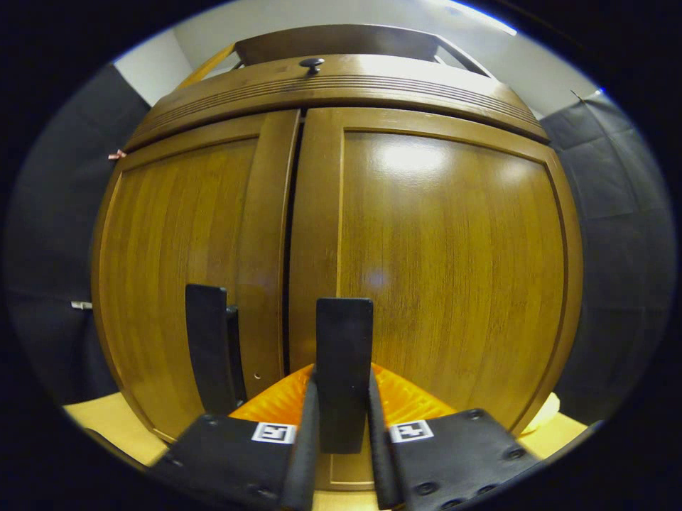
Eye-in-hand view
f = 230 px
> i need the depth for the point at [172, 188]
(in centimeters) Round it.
16 cm.
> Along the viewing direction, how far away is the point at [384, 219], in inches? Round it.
6 in.
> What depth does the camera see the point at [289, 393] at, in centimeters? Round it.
9 cm.
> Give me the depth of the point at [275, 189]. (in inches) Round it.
6 in.
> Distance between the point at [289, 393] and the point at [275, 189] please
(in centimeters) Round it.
15 cm.
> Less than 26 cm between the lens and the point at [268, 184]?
Yes.
